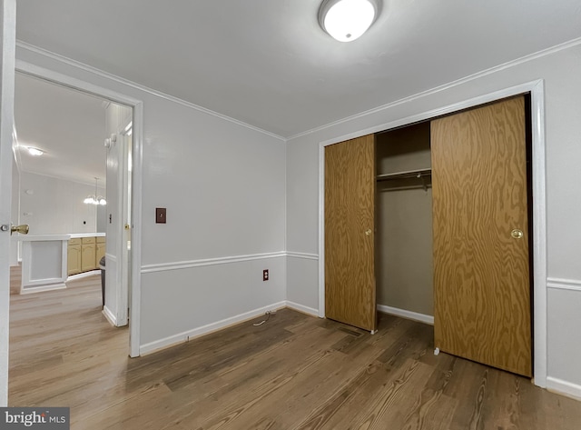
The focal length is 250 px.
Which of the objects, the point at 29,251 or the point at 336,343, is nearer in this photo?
the point at 336,343

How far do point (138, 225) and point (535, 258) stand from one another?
3018mm

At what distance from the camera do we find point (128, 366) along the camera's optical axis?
194 cm

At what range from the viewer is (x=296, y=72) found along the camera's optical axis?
6.26 feet

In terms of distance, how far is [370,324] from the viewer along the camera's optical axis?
8.31 ft

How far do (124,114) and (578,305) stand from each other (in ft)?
13.6

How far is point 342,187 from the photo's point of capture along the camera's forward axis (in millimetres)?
2760

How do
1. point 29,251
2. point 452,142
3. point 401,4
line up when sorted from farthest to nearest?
1. point 29,251
2. point 452,142
3. point 401,4

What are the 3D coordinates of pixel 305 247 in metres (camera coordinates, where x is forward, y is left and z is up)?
(3.15, -0.19, -0.42)

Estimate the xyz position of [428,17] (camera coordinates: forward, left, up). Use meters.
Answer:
(1.39, -0.77, 1.11)

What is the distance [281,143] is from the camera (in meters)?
3.37

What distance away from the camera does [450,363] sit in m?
1.98

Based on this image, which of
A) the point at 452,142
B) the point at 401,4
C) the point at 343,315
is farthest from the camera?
the point at 343,315

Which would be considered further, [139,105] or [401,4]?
[139,105]

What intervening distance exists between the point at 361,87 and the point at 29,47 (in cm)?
239

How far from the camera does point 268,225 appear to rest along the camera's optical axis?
125 inches

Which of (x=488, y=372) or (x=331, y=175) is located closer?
(x=488, y=372)

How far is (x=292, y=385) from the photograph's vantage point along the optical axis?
1725mm

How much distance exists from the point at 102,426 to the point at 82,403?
12.2 inches

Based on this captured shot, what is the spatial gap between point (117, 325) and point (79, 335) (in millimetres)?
316

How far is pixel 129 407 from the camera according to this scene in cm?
150

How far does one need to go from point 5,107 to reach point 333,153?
2.53m

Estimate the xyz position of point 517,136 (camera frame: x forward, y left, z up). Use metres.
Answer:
(1.79, -1.64, 0.56)
